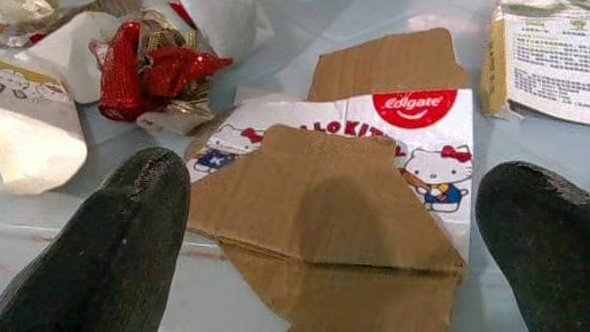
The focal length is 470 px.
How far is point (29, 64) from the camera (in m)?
0.22
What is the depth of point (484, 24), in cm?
31.6
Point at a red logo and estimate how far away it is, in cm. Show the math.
Position in the image: (421, 109)
Endpoints: (378, 112), (451, 108)
Apparent size = √((451 - 378)² + (112 - 108)²) = 73 px
True size ≈ 3.0 cm
Distance from the camera = focal length · true size / apparent size = 470 · 3.0 / 73 = 19.3 cm
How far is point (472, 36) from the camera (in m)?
0.30
